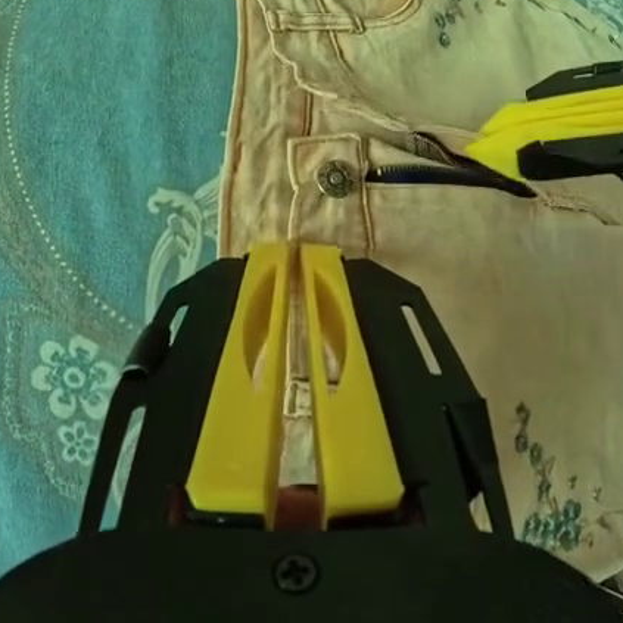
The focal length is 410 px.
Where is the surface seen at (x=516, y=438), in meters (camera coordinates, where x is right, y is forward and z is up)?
(0.127, 0.237, -0.081)

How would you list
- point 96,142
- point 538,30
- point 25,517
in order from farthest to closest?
point 538,30 > point 96,142 > point 25,517

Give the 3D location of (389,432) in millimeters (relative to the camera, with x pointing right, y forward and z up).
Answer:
(14, 75, -22)

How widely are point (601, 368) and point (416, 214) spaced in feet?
0.623

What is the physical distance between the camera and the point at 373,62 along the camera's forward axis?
24.4 centimetres

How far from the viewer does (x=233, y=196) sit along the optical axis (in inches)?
8.35

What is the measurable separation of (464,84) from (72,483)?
0.351m

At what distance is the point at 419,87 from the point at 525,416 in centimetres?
22.8

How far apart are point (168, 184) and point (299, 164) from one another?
0.073 metres

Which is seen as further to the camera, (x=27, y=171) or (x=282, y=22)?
(x=282, y=22)

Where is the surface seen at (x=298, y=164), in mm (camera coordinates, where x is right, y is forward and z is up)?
(-7, 220, 82)

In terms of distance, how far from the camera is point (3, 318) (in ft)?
0.570

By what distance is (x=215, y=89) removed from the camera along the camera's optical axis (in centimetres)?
21.9

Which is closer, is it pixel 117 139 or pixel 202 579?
pixel 202 579

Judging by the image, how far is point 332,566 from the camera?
0.053 m

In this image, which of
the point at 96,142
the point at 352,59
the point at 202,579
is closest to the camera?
the point at 202,579

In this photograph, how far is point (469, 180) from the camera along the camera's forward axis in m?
0.248

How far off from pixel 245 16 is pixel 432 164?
0.157 m

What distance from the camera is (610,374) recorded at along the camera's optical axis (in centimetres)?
27.0

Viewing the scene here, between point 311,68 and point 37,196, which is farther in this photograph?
point 311,68

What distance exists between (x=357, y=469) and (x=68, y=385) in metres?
0.167

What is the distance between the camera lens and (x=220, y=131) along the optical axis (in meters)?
0.217

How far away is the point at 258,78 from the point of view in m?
0.223
